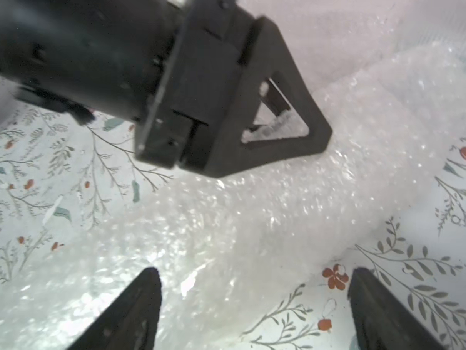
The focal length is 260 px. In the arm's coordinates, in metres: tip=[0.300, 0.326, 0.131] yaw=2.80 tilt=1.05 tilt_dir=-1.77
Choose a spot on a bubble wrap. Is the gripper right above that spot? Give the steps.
Bubble wrap: at (237, 236)
Spot straight below the gripper: (287, 296)
Error right in the image ≈ -0.019 m
Error up in the image ≈ 0.024 m
Image right, in the arm's axes = (cos(yaw), sin(yaw)) = (cos(2.80), sin(2.80)) = (-0.942, 0.335)
Image up, in the arm's axes = (-sin(yaw), cos(yaw)) = (-0.335, -0.942)
Move = error right · image right + error up · image up = -0.019 · (-0.942, 0.335) + 0.024 · (-0.335, -0.942) = (0.010, -0.029) m
New position = tip + move = (0.300, 0.326) + (0.010, -0.029) = (0.310, 0.297) m
Distance to move = √(0.010² + (-0.029)²) = 0.031 m
Lined up (within 0.02 m)? 0.031 ≥ 0.02, so no
